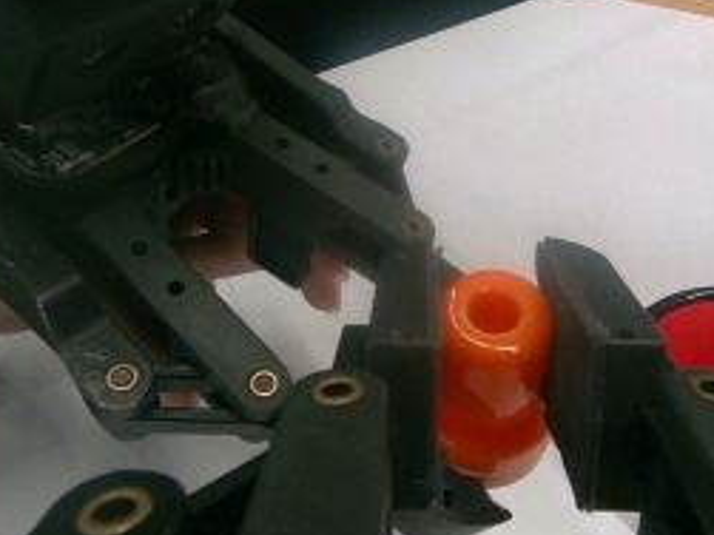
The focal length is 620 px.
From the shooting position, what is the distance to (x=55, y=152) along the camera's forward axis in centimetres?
11.5

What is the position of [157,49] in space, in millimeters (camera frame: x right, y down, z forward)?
(-35, -39, 114)

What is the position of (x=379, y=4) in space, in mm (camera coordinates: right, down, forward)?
(27, -303, 707)

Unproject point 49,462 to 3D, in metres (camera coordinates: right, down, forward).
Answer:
(-0.108, 0.069, 0.234)

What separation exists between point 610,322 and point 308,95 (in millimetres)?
92

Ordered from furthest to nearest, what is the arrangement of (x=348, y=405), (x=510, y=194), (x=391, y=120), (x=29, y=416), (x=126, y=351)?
(x=391, y=120) > (x=510, y=194) > (x=29, y=416) > (x=126, y=351) > (x=348, y=405)

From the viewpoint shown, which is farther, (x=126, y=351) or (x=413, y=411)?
(x=126, y=351)

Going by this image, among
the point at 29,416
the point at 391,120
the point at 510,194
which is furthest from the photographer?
the point at 391,120

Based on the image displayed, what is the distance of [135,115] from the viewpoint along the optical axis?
12.3cm

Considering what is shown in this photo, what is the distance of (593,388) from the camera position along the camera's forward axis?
0.226 ft

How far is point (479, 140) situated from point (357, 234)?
239mm

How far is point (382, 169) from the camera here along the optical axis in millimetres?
141

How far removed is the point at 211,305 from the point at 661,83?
1.130ft

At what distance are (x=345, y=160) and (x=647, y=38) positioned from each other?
14.61 inches

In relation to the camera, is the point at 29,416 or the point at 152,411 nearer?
the point at 152,411

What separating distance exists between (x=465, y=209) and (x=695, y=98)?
0.531 feet

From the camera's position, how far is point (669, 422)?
61mm

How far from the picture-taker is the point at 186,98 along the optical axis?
0.416 ft

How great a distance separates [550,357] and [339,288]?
0.273ft

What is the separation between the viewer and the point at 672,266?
233 mm

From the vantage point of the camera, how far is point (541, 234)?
269mm

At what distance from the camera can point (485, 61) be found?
1.469 feet

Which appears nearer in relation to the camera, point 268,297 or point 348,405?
point 348,405
